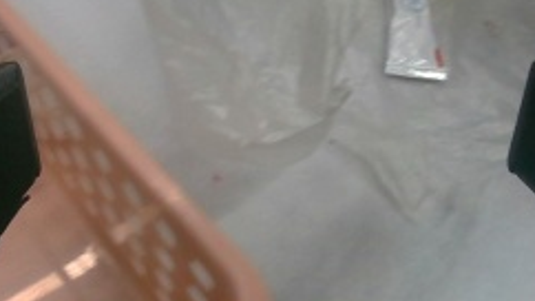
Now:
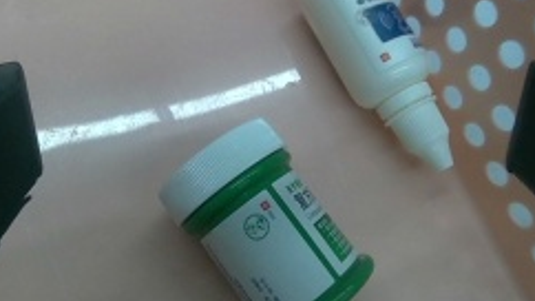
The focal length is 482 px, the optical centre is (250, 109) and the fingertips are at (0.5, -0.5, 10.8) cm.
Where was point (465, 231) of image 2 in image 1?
[58, 208]
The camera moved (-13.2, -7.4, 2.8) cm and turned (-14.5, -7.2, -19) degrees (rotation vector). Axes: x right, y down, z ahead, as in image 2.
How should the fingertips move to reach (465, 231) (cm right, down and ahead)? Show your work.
Same point in image 1: (58, 208)
Lens distortion: small
Corrected for the turn = (58, 208) rotated by (14.5, 7.2, 19) degrees = (124, 30)
Shift in x = 124 - 465 = -341 px
Pixels from centre = 124 - 250 = -126 px
Depth = (focal length * move right - pixels from centre * move ahead) / shift = (482 * (-13.2) - (-126) * 2.8) / (-341) = (-6362.4 - (-352.8)) / (-341) = -6009.6 / (-341) = 17.6 cm
Right of the camera = (x - centre x) * depth / focal length = (465 - 250) * 17.6 / 482 = 7.9 cm
Down from the camera = (y - centre y) * depth / focal length = (231 - 109) * 17.6 / 482 = 4.5 cm
Offset = (right, down, depth) - fingertips = (7.9, 4.5, 17.6) - (0.5, -0.5, 10.8) = (7.4, 5.0, 6.8) cm
Is that point where the fingertips would close? no
